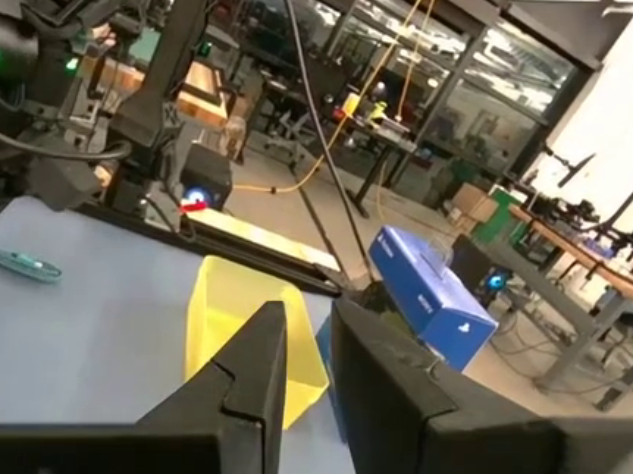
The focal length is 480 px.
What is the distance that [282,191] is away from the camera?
12.016ft

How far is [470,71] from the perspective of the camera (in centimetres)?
452.1

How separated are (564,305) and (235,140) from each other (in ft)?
8.15

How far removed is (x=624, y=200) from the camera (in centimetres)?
356.4

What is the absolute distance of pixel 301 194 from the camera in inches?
149.92

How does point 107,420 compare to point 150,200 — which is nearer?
point 107,420

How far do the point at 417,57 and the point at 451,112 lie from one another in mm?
629

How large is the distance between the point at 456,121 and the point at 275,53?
1894mm

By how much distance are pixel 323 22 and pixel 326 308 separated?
12.393 ft

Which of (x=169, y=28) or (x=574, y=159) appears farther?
(x=574, y=159)

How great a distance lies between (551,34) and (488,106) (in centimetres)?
77.5

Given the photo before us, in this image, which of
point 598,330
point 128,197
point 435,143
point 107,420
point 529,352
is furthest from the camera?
point 435,143

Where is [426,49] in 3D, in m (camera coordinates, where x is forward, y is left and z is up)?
(4.366, -0.966, 1.677)

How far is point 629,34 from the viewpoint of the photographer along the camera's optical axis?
4.25m

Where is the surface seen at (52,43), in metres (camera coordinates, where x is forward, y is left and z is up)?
(0.332, 0.194, 0.142)

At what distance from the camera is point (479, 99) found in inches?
183.32

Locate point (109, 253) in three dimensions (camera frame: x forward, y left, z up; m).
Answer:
(0.556, 0.252, -0.019)

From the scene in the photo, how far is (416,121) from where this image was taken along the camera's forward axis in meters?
4.64

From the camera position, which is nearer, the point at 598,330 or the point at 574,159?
the point at 598,330

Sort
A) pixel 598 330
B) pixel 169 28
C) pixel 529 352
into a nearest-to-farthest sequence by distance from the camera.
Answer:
pixel 169 28 < pixel 598 330 < pixel 529 352

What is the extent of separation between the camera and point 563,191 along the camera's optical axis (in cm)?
383.2

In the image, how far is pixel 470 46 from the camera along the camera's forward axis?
443.0 cm

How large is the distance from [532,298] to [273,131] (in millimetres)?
2458
